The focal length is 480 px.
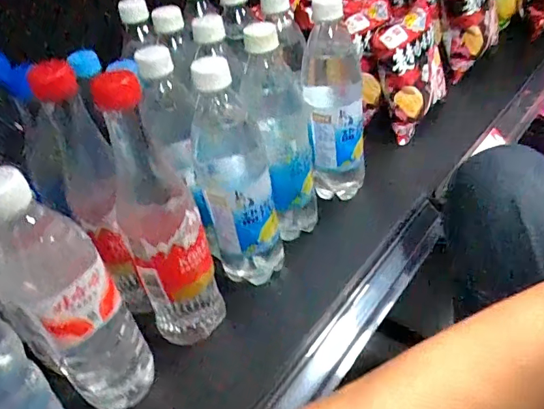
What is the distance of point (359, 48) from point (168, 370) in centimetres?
44.8

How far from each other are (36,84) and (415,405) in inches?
13.29

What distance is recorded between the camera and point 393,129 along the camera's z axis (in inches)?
25.99

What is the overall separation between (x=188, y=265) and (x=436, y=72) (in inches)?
17.25

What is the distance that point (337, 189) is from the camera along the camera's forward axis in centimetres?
60.5

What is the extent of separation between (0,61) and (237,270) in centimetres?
28.9

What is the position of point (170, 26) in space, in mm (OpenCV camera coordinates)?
(-102, -179, 499)

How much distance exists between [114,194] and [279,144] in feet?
0.532

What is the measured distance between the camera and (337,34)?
19.23 inches

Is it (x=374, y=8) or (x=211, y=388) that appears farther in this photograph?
(x=374, y=8)

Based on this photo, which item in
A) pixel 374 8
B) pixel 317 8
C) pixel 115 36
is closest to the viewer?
pixel 317 8

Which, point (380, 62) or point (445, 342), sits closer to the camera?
point (445, 342)

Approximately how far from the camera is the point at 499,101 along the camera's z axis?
2.447 feet

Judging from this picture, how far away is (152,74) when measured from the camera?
425mm

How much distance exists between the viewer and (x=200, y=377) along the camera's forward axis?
47.1 cm

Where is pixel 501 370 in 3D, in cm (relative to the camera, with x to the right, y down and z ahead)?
(13.2, 9.5, 27.1)

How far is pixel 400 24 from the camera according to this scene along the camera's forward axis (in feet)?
2.005

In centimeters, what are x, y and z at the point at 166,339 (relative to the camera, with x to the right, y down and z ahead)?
(-10.1, 13.0, 46.9)

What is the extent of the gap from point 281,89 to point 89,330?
264mm

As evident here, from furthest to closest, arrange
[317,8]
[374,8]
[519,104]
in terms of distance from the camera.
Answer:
[519,104], [374,8], [317,8]

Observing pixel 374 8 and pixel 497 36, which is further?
pixel 497 36

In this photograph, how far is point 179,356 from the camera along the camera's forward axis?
470 mm

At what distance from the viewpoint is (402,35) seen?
2.001ft
